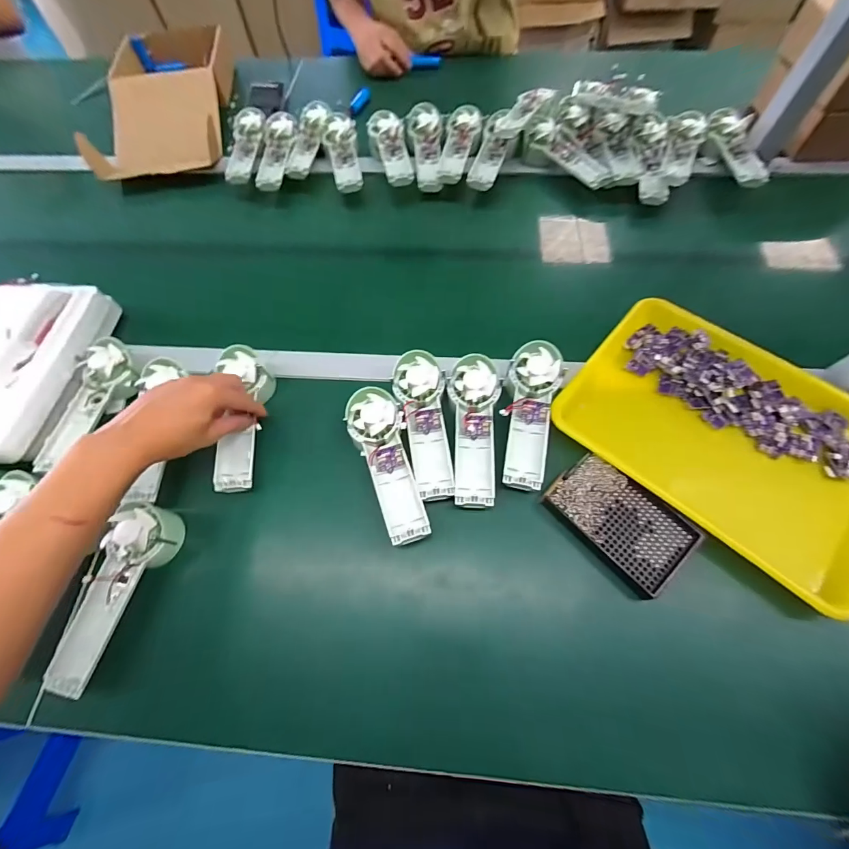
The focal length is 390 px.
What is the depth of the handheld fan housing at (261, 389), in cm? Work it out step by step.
Edge pixels: (245, 345), (242, 491)
Real size: about 17.8 cm
Size in pixels = sqrt((245 - 242)^2 + (491 - 345)^2) = 146 px
Depth = focal length * real size / size in pixels = 390 * 17.8 / 146 = 47.5 cm
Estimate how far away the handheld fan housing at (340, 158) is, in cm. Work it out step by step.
Edge pixels: (336, 113), (347, 193)
Real size: about 14.2 cm
Size in pixels = sqrt((347 - 336)^2 + (193 - 113)^2) = 81 px
Depth = focal length * real size / size in pixels = 390 * 14.2 / 81 = 68.4 cm
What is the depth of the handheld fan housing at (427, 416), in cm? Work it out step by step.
Edge pixels: (414, 350), (429, 502)
Real size: about 18.0 cm
Size in pixels = sqrt((429 - 414)^2 + (502 - 350)^2) = 153 px
Depth = focal length * real size / size in pixels = 390 * 18.0 / 153 = 45.9 cm
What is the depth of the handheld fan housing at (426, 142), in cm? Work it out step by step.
Edge pixels: (424, 102), (424, 192)
Real size: about 15.8 cm
Size in pixels = 192 - 102 = 90 px
Depth = focal length * real size / size in pixels = 390 * 15.8 / 90 = 68.5 cm
